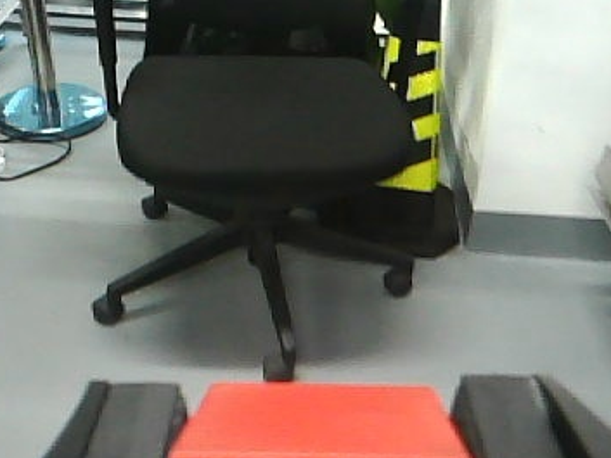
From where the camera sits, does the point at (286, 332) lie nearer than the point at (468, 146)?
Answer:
Yes
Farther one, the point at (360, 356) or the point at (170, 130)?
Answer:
The point at (360, 356)
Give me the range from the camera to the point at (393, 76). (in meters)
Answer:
1.71 meters
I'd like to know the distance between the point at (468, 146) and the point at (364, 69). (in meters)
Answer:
0.41 meters
